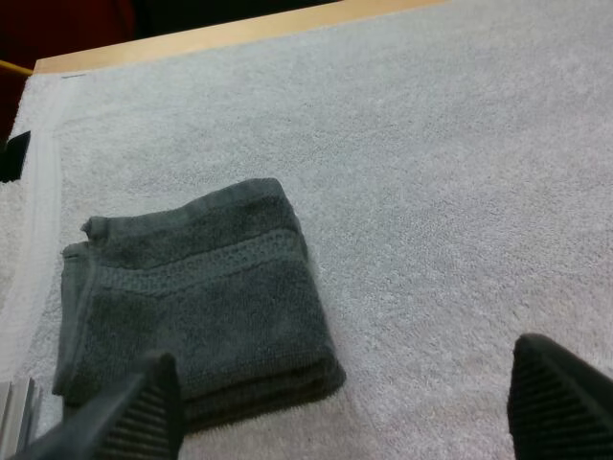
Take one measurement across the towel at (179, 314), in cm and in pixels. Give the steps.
Actual size ≈ 14.4 cm
Edge pixels: (59, 343), (313, 283)
Size in pixels = sqrt((313 - 59)^2 + (343 - 283)^2) = 261 px
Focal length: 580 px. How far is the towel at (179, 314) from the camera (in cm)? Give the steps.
Depth = focal length * actual size / size in pixels = 580 * 14.4 / 261 = 32.0 cm
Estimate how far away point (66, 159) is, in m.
0.528
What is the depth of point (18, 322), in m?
0.408
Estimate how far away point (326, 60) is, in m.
0.589
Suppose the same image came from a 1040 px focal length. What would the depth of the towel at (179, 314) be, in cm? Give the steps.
Depth = focal length * actual size / size in pixels = 1040 * 14.4 / 261 = 57.4 cm
